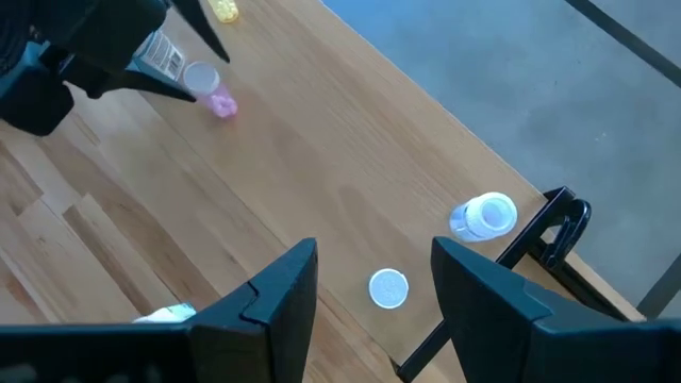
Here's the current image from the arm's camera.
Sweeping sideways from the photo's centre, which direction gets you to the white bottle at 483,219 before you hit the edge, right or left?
Right

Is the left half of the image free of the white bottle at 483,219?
Yes

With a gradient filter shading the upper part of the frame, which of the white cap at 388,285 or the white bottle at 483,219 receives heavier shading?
The white bottle

